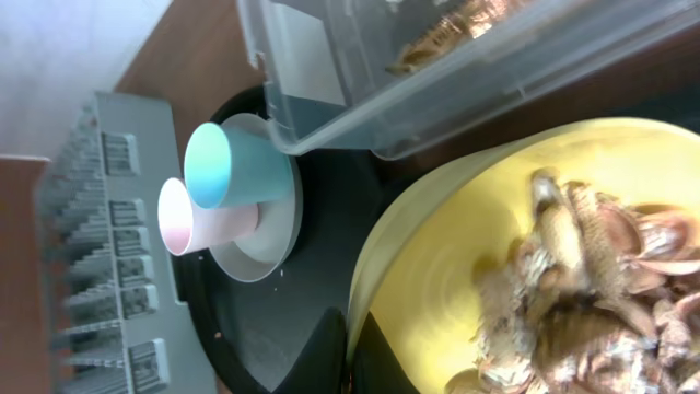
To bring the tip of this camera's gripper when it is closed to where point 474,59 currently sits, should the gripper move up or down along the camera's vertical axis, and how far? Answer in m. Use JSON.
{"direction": "up", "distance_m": 0.095}

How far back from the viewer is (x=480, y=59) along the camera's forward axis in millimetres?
159

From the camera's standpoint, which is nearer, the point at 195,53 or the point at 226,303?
the point at 226,303

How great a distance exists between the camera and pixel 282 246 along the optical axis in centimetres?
38.0

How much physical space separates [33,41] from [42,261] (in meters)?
0.466

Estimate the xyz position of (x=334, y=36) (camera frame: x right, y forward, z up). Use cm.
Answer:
(-1.1, 31.5, 14.2)

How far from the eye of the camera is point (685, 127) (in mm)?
181

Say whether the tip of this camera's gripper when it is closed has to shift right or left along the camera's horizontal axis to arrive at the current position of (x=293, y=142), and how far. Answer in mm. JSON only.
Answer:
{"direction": "left", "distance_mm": 33}

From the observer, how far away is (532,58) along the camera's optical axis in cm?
19.9

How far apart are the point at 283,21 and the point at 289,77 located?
50mm

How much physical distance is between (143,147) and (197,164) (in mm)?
246

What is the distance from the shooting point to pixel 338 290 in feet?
1.100

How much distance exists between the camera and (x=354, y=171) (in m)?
0.323

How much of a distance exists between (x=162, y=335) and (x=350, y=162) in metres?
0.352

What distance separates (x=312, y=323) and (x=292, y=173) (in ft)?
0.501

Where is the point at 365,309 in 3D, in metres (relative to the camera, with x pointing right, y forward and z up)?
(0.004, 0.082, -0.026)

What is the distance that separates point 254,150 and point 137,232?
0.918ft

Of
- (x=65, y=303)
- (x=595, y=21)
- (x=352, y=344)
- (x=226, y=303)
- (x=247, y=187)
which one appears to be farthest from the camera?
(x=65, y=303)

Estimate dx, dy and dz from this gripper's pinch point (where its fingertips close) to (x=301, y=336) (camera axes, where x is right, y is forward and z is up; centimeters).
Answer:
(-4.7, 27.4, -11.2)

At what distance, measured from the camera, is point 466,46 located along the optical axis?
0.504 ft

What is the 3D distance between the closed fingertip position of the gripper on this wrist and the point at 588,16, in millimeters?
179

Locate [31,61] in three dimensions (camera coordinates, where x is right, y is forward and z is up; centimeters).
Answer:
(-54.6, 60.9, 23.2)

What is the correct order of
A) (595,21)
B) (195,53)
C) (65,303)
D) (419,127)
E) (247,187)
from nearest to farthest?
1. (595,21)
2. (419,127)
3. (247,187)
4. (195,53)
5. (65,303)

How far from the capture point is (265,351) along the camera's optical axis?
0.410m

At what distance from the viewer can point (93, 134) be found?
59.9cm

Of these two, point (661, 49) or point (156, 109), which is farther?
point (156, 109)

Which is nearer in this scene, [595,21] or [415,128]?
[595,21]
